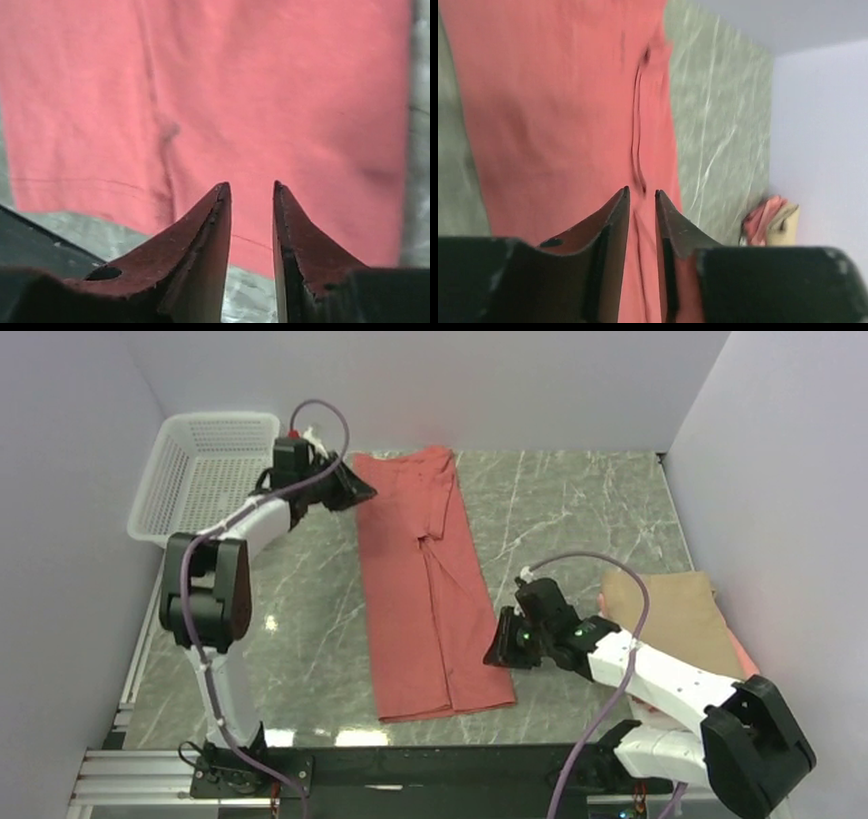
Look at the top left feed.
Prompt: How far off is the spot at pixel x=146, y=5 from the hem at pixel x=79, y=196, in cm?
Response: 14.1 cm

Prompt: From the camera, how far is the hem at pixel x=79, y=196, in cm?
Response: 29.2 cm

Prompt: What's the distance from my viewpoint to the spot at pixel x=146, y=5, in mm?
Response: 201 mm

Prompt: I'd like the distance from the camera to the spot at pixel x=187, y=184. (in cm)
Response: 23.7 cm

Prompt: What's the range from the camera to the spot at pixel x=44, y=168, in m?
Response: 0.301 m

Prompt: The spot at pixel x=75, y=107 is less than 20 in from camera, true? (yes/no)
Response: yes

